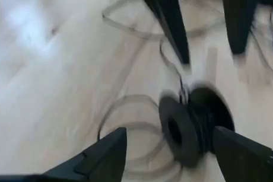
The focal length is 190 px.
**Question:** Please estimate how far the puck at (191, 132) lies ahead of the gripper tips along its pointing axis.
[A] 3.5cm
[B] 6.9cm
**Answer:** A

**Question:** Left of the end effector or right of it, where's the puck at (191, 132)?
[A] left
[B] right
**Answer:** B

